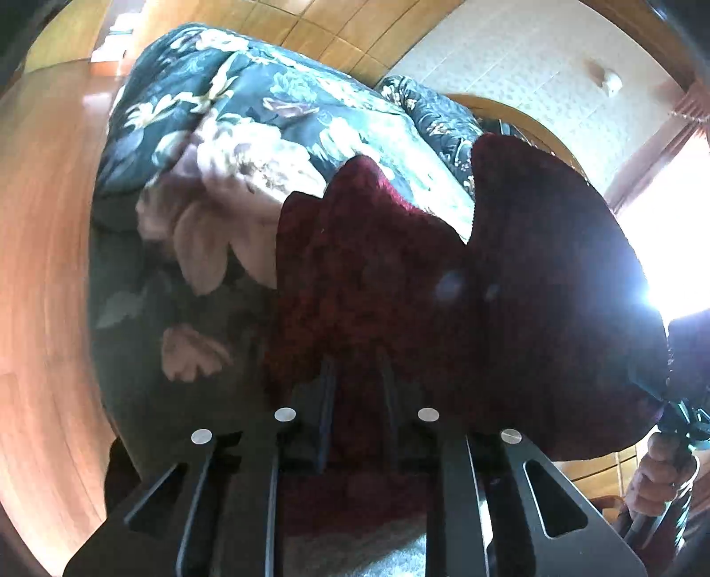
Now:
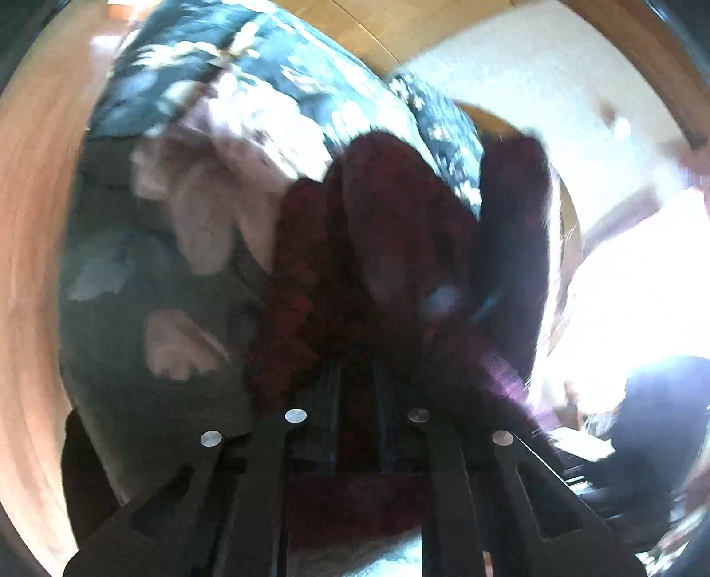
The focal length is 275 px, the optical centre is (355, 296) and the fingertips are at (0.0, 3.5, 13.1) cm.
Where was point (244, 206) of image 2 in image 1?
[238, 232]
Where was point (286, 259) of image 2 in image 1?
[286, 271]
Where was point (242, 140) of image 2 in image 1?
[229, 175]
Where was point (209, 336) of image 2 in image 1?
[214, 344]
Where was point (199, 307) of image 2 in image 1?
[204, 321]
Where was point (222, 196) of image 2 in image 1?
[216, 227]
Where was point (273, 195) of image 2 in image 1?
[264, 218]
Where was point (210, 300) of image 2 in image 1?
[214, 314]
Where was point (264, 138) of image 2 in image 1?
[251, 170]
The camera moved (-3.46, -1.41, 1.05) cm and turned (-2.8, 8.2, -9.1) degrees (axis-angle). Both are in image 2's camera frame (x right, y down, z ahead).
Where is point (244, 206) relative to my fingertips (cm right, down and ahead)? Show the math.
In image 1: (238, 232)
Lens distortion: significant, but it mostly cancels in the depth
Corrected for the turn = (238, 232) rotated by (2.8, -8.2, 9.1) degrees = (200, 190)
Disparity in x = 200 - 244 = -44 px
Pixels from centre = 200 - 355 = -155 px
Depth = (focal length * move right - pixels from centre * move ahead) / disparity = (275 * (-3.46) - (-155) * 1.05) / (-44) = (-951.5 - (-162.75)) / (-44) = -788.75 / (-44) = 17.9 cm
Right of the camera ~ -8.0 cm
Down from the camera ~ -6.5 cm
Offset = (right, down, depth) - fingertips = (-8.0, -6.5, 17.9) - (0.0, 3.5, 13.1) = (-8.0, -10.0, 4.8) cm
Is that point where the fingertips would close? no
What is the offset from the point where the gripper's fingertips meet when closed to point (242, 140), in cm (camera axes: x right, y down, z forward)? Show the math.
In image 1: (229, 175)
Lens distortion: significant, but it mostly cancels in the depth
Corrected for the turn = (229, 175) rotated by (2.8, -8.2, 9.1) degrees = (199, 125)
Disparity in x = 199 - 242 = -43 px
Pixels from centre = 199 - 355 = -156 px
Depth = (focal length * move right - pixels from centre * move ahead) / disparity = (275 * (-3.46) - (-156) * 1.05) / (-43) = (-951.5 - (-163.8)) / (-43) = -787.7 / (-43) = 18.3 cm
Right of the camera ~ -9.2 cm
Down from the camera ~ -12.7 cm
Offset = (right, down, depth) - fingertips = (-9.2, -12.7, 18.3) - (0.0, 3.5, 13.1) = (-9.2, -16.2, 5.2) cm
Is that point where the fingertips would close? no
